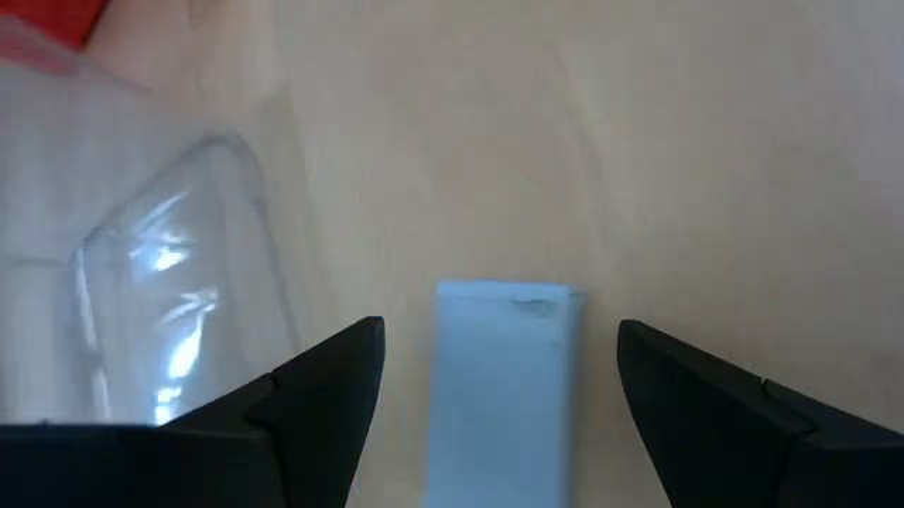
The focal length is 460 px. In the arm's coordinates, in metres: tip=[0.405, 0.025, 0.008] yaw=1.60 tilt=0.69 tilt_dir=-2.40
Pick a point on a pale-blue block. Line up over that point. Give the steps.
Pale-blue block: at (504, 384)
Where the gripper would land: (498, 338)
Gap right in the picture ~ 0.002 m
Gap up in the picture ~ -0.010 m
Picture right, in the arm's axes = (cos(yaw), sin(yaw)) = (cos(1.60), sin(1.60)) = (-0.029, 1.000)
Picture up, in the arm's axes = (-sin(yaw), cos(yaw)) = (-1.000, -0.029)
Move = gap right * picture right + gap up * picture up = 0.002 * (-0.029, 1.000) + (-0.010) * (-1.000, -0.029) = (0.010, 0.002) m
Goal = tip + move = (0.405, 0.025) + (0.010, 0.002) = (0.415, 0.027) m
Distance to move = sqrt(0.010**2 + 0.002**2) = 0.010 m
Already lined up (within 0.02 m)? 0.010 < 0.02, so yes
